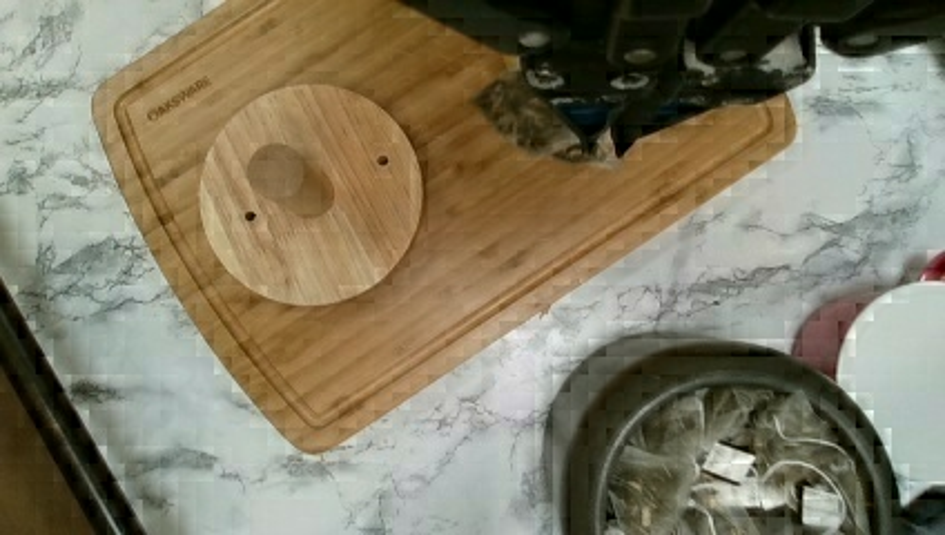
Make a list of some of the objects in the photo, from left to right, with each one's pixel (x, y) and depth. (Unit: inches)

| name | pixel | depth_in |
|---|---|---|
| round wooden lid | [310, 195] | 15.5 |
| wooden cutting board | [507, 232] | 18.1 |
| dark cooking pot | [622, 384] | 13.4 |
| clear plastic bag | [649, 493] | 12.7 |
| clear plastic bag | [676, 429] | 12.7 |
| clear plastic bag | [729, 411] | 12.8 |
| clear plastic bag | [794, 446] | 12.7 |
| red round object | [819, 339] | 16.9 |
| white round lid | [892, 357] | 15.3 |

